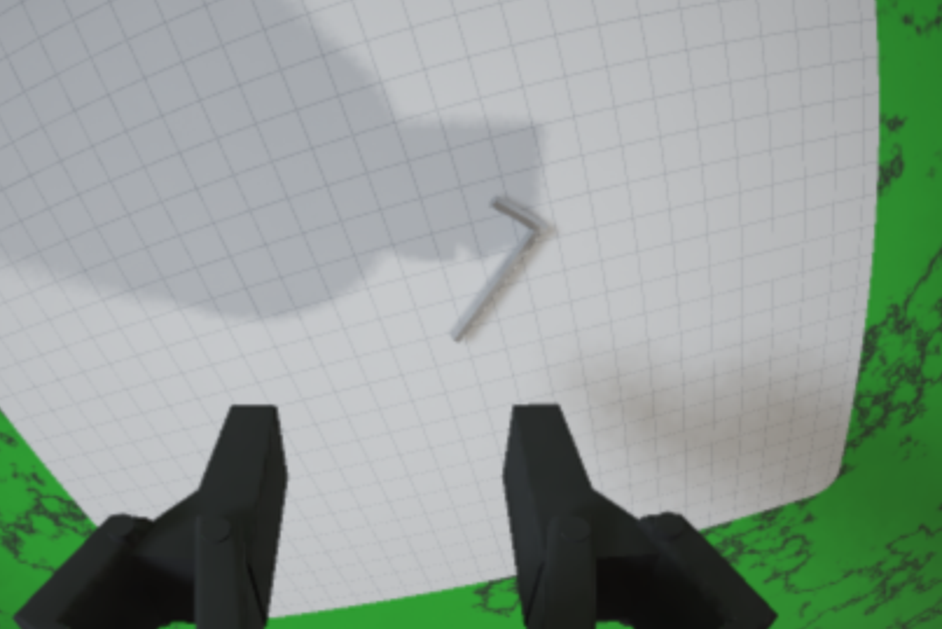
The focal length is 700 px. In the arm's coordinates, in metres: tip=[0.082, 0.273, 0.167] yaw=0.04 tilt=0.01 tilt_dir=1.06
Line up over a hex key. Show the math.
Hex key: pixel (508, 265)
Going straight down, the gripper lands at: (392, 263)
Error right in the image ≈ 0.031 m
Error up in the image ≈ 0.002 m
Image right, in the arm's axes = (cos(yaw), sin(yaw)) = (cos(0.04), sin(0.04)) = (0.999, 0.040)
Image up, in the arm's axes = (-sin(yaw), cos(yaw)) = (-0.040, 0.999)
Move = error right × image right + error up × image up = 0.031 × (0.999, 0.040) + 0.002 × (-0.040, 0.999) = (0.031, 0.003) m
New position = tip + move = (0.082, 0.273) + (0.031, 0.003) = (0.113, 0.276) m
Distance to move = √(0.031² + 0.003²) = 0.031 m
Lined up before the move (within 0.02 m)? 0.031 ≥ 0.02, so no
